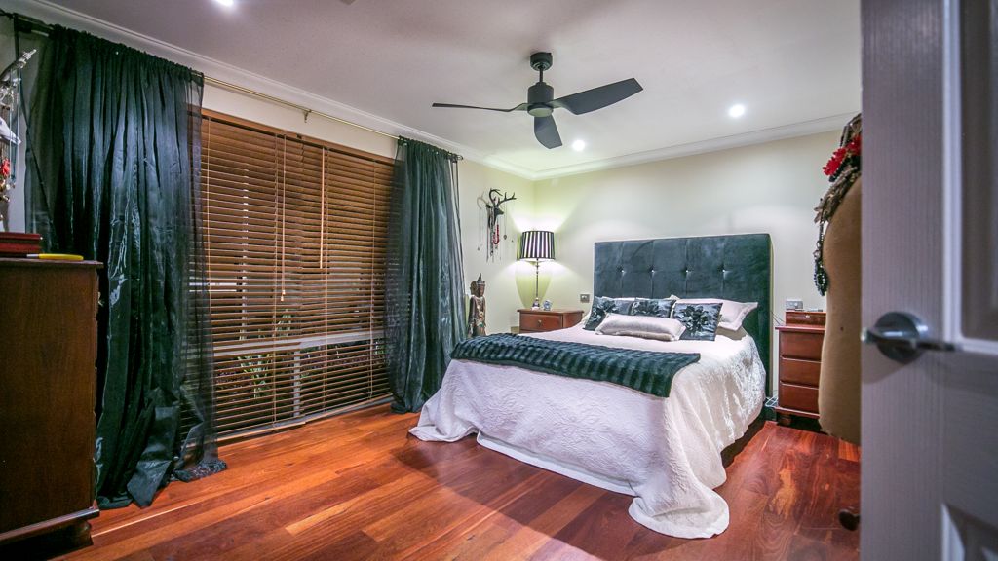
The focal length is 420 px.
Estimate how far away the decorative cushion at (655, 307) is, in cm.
371.9
